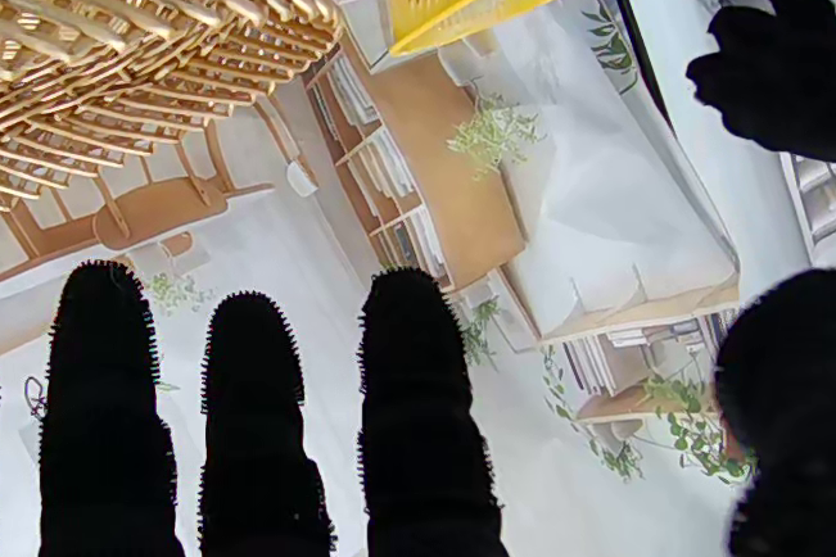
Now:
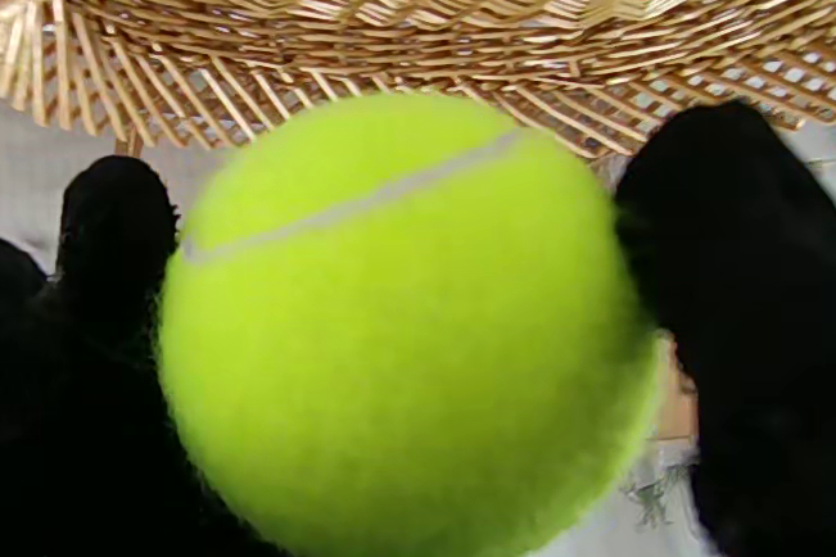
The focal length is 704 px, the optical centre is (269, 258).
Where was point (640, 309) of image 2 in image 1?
moved
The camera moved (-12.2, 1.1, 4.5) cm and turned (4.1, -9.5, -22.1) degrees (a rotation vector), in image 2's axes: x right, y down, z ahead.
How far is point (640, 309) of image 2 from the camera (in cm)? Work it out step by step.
In image 1: it moved, so can't triangulate
Estimated depth ≈ 8.3 cm
